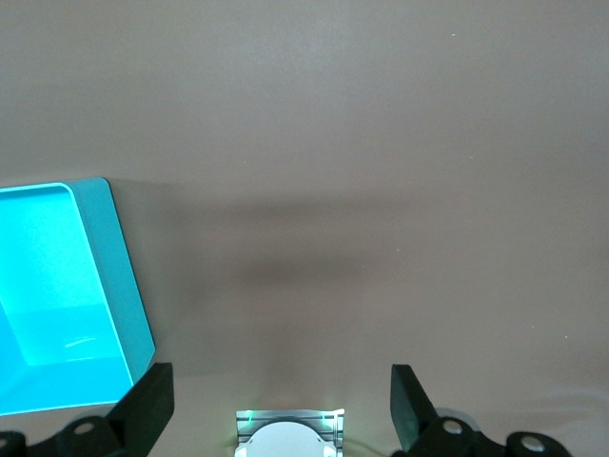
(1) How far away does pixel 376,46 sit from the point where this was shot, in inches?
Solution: About 19.1 inches
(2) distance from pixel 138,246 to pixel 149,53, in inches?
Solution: About 10.8 inches
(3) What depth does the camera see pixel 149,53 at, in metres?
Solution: About 0.483 metres
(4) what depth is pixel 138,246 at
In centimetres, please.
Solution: About 56.6 centimetres
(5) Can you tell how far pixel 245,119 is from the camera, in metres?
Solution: About 0.511 metres
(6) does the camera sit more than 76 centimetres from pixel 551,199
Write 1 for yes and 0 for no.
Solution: 0
